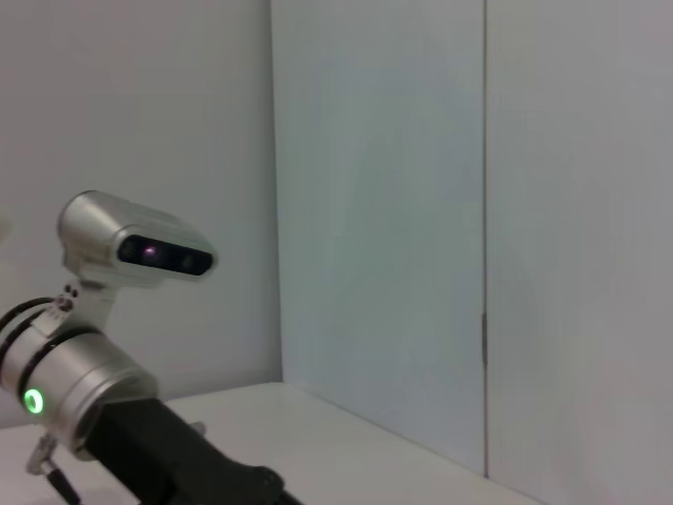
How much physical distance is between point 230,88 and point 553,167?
0.489 meters

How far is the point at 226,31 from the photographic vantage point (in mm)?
828

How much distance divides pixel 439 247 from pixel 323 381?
0.284 meters

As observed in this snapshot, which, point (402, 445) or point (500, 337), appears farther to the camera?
point (402, 445)

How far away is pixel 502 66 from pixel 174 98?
1.436 feet

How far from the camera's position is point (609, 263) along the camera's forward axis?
454mm

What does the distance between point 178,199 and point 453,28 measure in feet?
1.347

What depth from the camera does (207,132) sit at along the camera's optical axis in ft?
2.695

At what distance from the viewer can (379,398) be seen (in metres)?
0.709

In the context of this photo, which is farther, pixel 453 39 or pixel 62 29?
pixel 62 29

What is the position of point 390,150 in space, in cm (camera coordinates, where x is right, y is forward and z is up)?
(4.9, 65.8, 10.8)

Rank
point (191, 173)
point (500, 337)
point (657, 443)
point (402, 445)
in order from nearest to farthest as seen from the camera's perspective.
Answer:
1. point (657, 443)
2. point (500, 337)
3. point (402, 445)
4. point (191, 173)

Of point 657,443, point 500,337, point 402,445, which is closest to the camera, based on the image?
point 657,443

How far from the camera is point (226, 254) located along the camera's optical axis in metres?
0.848

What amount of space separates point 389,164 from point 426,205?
0.071m

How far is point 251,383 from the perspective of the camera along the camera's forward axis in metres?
0.883

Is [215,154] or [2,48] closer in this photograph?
[2,48]

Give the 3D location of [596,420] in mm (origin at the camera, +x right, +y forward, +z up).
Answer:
(188, 477, -122)

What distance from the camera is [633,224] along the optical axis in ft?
1.429

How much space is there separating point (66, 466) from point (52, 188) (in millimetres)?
305

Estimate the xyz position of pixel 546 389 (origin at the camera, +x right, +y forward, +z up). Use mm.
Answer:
(162, 513, -108)

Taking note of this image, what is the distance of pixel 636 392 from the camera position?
44.6 centimetres

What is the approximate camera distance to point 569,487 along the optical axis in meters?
0.504
